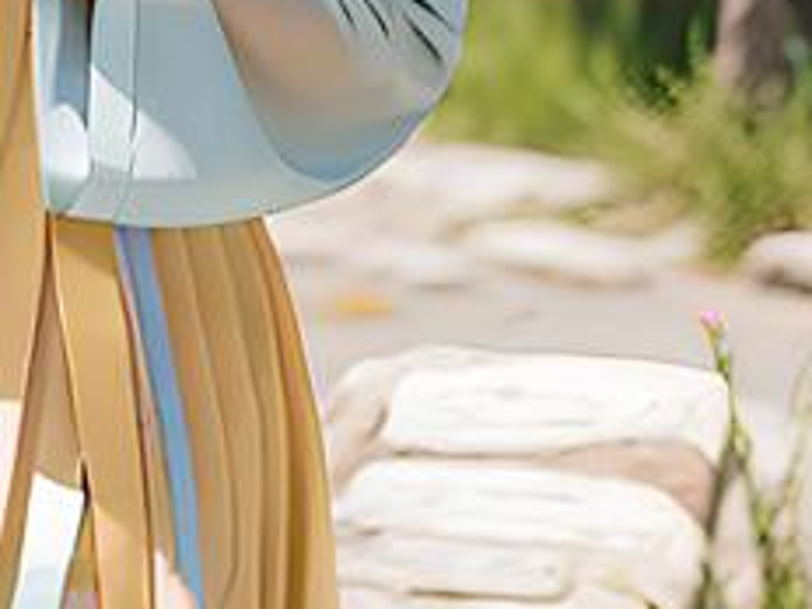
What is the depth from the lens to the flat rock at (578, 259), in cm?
608.2
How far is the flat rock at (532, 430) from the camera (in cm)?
408.0
